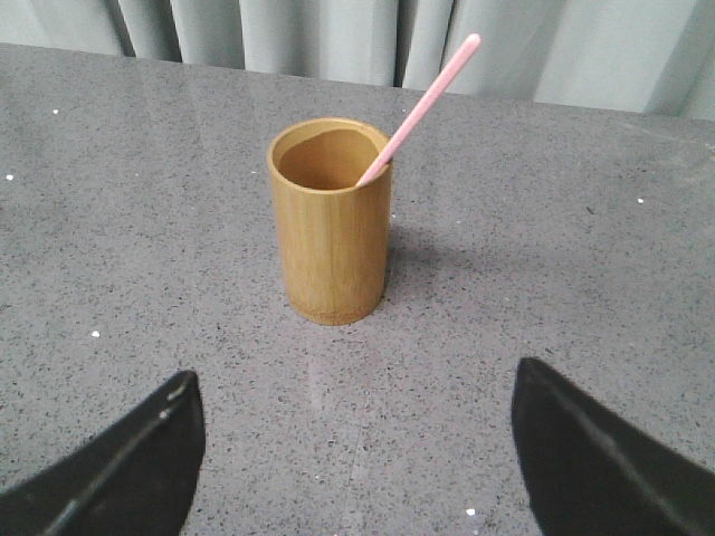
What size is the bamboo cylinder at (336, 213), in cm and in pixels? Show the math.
Physical span ≈ 14.7 cm
Opposite edges: (324, 119), (350, 321)
Apparent span = √((350 − 324)² + (321 − 119)²) = 204 px
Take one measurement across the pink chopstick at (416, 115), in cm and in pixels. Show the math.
Physical span ≈ 10.7 cm
Opposite edges: (362, 185), (478, 35)
Apparent span = √((478 − 362)² + (185 − 35)²) = 190 px
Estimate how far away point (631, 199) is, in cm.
52.5
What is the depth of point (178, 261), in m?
0.46
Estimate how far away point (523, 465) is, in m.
0.11
